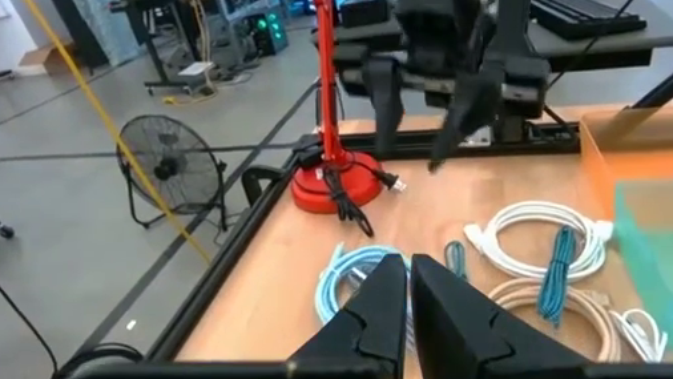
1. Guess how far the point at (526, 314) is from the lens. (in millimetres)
Around 413 mm.
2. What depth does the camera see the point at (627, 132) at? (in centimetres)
Close to 60.1 cm.
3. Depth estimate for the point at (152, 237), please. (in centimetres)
229.2 cm.
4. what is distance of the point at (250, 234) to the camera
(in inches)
Somewhere near 24.3 in.
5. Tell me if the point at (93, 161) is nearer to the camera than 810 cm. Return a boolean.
True
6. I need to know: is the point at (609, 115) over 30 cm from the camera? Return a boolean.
True
